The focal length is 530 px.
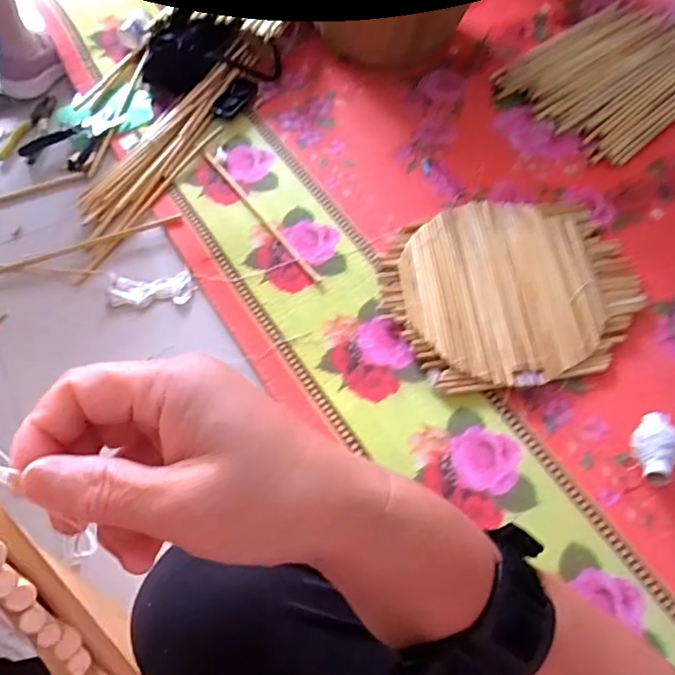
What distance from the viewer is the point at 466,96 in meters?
1.069

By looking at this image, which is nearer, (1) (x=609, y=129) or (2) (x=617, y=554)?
(2) (x=617, y=554)

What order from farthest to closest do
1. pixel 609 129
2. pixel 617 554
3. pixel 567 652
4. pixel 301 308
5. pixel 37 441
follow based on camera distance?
pixel 609 129, pixel 301 308, pixel 617 554, pixel 567 652, pixel 37 441

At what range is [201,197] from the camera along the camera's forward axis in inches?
38.23

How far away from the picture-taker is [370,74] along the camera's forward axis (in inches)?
43.50

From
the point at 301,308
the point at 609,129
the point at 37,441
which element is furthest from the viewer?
the point at 609,129

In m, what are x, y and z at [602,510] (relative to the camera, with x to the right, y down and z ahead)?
(0.360, 0.235, 0.720)

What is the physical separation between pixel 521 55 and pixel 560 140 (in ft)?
0.834

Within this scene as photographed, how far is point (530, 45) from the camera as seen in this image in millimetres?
1141

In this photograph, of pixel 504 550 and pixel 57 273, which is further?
pixel 57 273

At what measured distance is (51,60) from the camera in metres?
1.103

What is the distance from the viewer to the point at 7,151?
1027 millimetres

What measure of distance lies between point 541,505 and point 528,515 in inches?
0.93

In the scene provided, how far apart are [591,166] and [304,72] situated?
61.1cm

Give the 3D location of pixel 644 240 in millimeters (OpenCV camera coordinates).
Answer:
(582, -185, 988)

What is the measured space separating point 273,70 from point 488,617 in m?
1.148

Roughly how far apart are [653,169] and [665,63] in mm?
312

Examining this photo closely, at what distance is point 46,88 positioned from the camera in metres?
1.110

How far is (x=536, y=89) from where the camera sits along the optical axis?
1.051m

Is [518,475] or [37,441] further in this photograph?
[518,475]

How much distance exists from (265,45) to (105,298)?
2.014 ft

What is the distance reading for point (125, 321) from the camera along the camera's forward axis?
0.873 meters

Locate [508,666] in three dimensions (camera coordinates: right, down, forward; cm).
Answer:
(7.0, 13.5, 22.0)
